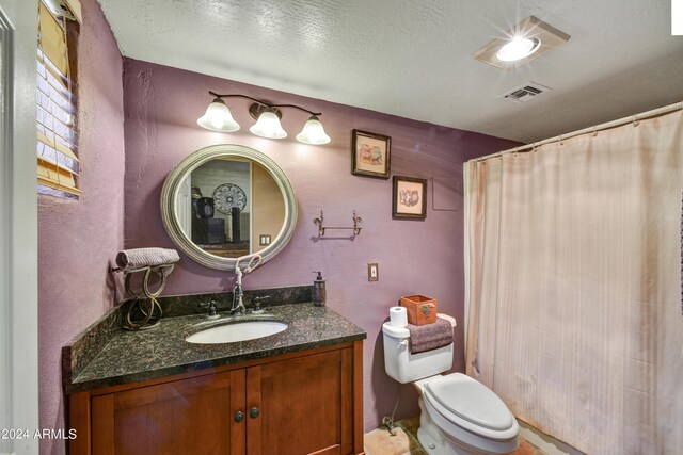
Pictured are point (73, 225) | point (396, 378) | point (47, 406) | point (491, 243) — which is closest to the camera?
point (47, 406)

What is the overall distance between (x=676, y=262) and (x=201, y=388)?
6.44 feet

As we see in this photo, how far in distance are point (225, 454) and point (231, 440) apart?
5cm

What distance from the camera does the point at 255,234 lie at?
1.45 meters

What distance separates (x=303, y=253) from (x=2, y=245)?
1174mm

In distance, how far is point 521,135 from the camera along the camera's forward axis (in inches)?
85.7

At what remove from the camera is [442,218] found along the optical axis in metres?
2.02

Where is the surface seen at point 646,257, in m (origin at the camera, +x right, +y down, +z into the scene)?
(1.41, 0.14, 1.22)

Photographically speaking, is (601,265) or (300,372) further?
(601,265)

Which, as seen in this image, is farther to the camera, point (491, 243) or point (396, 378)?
point (491, 243)

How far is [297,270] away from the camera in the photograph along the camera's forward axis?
1.53 m

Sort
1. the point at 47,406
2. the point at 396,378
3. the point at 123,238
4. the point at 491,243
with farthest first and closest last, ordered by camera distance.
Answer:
the point at 491,243 → the point at 396,378 → the point at 123,238 → the point at 47,406

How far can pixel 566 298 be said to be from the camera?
1.48 meters

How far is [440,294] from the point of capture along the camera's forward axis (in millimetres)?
1993

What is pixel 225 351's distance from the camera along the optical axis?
930 millimetres

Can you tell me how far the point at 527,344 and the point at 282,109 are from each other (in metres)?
2.06

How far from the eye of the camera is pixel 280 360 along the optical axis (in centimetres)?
98

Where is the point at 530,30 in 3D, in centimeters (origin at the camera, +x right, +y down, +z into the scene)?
(73, -76, 102)

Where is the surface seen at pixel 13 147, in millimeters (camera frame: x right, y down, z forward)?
(-536, -131, 432)

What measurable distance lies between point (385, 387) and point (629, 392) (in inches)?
47.9

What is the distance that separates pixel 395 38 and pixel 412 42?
8 cm

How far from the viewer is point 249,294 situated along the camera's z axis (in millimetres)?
1396
